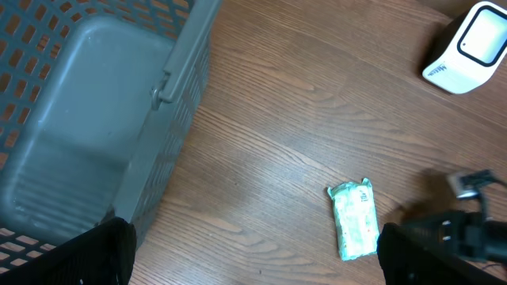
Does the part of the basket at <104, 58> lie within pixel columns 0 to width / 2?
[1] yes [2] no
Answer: 1
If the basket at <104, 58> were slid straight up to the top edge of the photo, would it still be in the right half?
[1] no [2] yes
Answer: 1
